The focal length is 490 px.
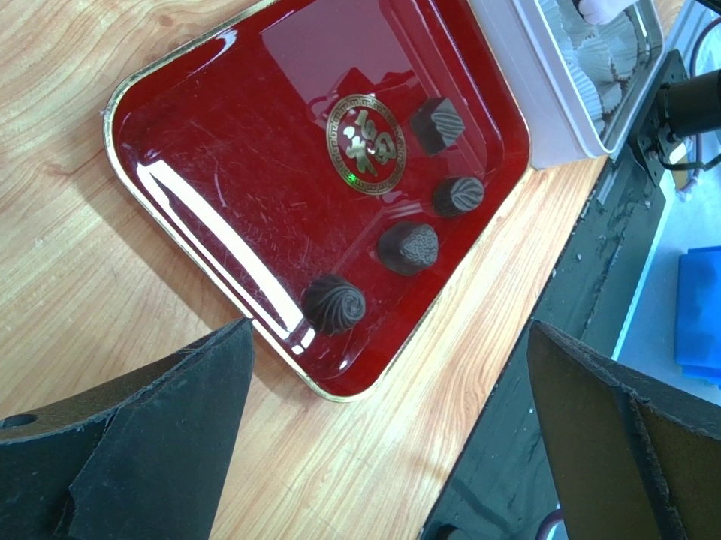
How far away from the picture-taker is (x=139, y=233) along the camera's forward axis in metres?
0.197

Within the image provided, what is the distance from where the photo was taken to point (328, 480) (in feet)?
0.802

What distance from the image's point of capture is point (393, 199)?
0.911 ft

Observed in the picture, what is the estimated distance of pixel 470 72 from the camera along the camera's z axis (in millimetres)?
324

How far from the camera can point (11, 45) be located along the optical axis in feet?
0.577

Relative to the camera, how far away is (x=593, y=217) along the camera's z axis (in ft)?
1.403

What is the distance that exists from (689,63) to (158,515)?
76.3 cm

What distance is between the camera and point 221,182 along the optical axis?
0.217 m

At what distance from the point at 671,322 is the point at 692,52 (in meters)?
0.367

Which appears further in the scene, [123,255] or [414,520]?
[414,520]

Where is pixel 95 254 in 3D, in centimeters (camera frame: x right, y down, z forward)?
(-9.8, -0.6, 18.8)

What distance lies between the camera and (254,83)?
0.229 meters

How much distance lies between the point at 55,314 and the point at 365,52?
0.199m

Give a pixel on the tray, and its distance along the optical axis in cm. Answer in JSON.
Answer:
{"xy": [244, 135], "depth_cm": 22.5}

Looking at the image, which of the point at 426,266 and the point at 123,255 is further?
the point at 426,266

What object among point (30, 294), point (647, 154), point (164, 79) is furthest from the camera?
point (647, 154)

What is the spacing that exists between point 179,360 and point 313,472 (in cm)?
15.3

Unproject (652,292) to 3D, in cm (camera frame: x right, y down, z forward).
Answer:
(30.9, 2.3, 49.4)
